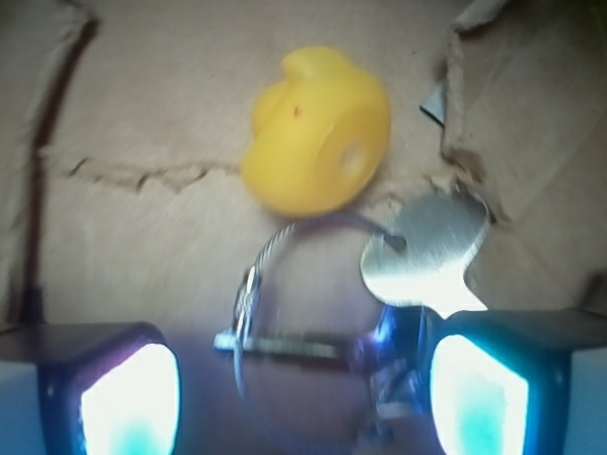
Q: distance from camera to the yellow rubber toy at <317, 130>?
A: about 5.8 cm
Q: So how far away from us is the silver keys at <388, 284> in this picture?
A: about 8.1 cm
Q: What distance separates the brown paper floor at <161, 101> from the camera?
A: about 8.3 cm
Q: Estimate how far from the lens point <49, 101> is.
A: about 8.0 cm
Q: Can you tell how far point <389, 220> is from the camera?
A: about 8.3 cm
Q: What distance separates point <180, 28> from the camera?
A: about 8.6 cm
